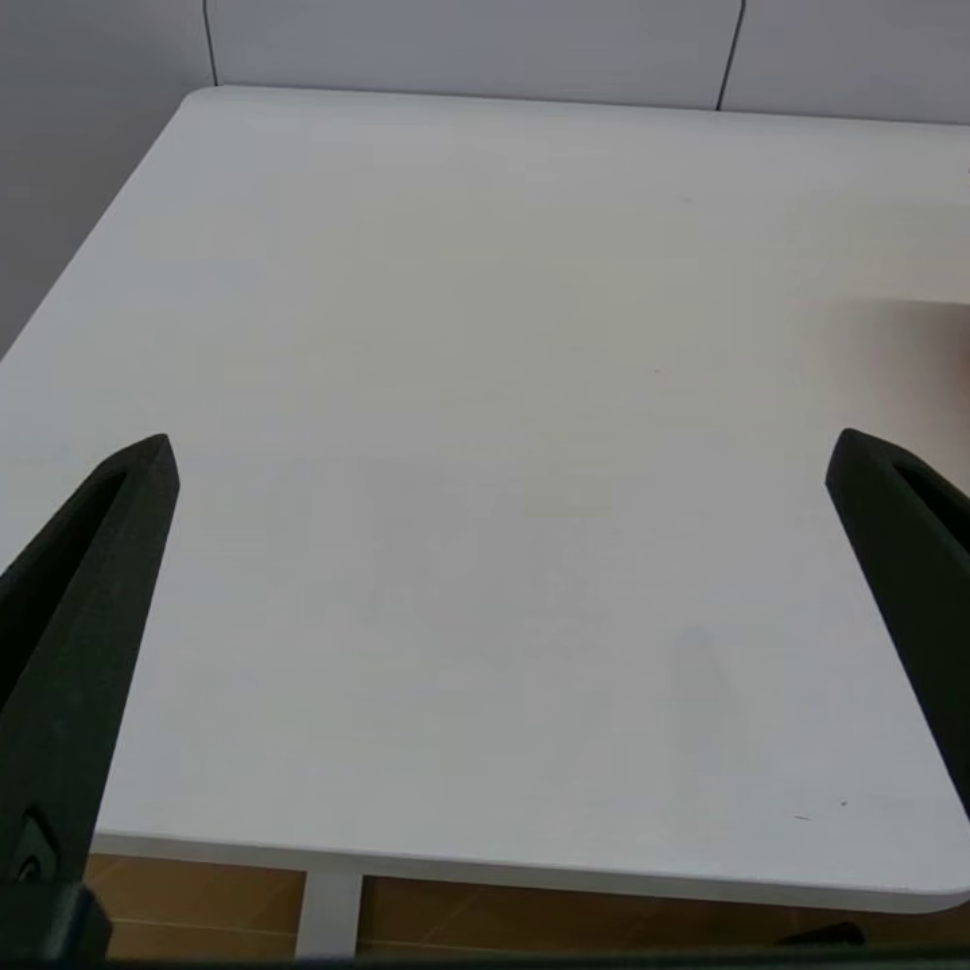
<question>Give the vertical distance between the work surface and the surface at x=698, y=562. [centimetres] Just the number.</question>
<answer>0.0</answer>
